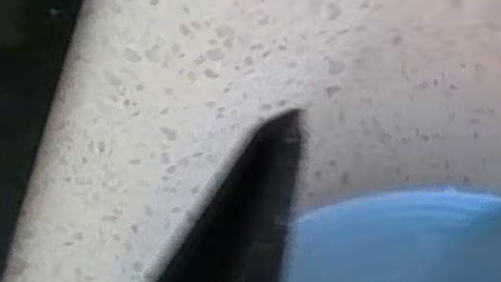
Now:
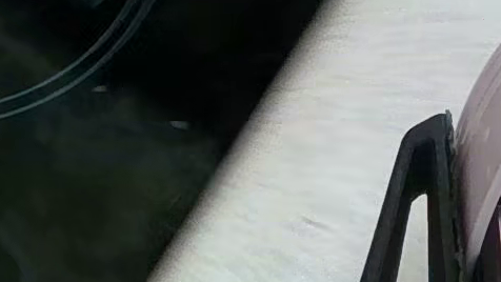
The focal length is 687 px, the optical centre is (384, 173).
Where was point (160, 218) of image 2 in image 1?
[37, 0]
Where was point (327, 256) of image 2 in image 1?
[288, 21]
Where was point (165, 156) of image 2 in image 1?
out of view
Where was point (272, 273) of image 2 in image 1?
[215, 56]
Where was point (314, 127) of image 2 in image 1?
out of view
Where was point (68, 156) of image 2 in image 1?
out of view
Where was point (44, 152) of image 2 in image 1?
out of view
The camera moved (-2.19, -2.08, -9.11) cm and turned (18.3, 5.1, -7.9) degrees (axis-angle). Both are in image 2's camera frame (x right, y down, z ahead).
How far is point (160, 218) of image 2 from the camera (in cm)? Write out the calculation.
In image 1: (37, 0)
Lens distortion: small
Corrected for the turn = (37, 0) rotated by (-18.3, -5.1, 7.9) degrees = (-15, 169)
Disparity in x = -15 - 160 = -175 px
Pixels from centre = -15 - 384 = -399 px
Depth = (focal length * move right - pixels from centre * move ahead) / disparity = (687 * (-2.19) - (-399) * (-9.11)) / (-175) = (-1504.53 - 3634.89) / (-175) = -5139.42 / (-175) = 29.4 cm
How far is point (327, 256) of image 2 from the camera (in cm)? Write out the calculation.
In image 1: (288, 21)
Lens distortion: small
Corrected for the turn = (288, 21) rotated by (-18.3, -5.1, 7.9) degrees = (234, 226)
Disparity in x = 234 - 327 = -93 px
Pixels from centre = 234 - 384 = -150 px
Depth = (focal length * move right - pixels from centre * move ahead) / disparity = (687 * (-2.19) - (-150) * (-9.11)) / (-93) = (-1504.53 - 1366.5) / (-93) = -2871.03 / (-93) = 30.9 cm
